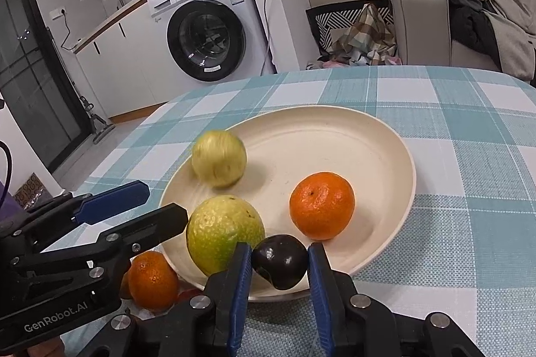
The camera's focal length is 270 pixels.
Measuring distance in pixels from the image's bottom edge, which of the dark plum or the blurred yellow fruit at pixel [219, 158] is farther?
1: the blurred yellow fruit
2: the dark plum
1
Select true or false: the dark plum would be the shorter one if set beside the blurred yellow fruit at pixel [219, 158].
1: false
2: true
2
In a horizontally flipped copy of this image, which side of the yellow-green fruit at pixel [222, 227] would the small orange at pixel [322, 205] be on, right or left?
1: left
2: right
1
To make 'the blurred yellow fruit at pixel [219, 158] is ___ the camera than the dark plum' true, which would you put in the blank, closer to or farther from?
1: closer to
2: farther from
2
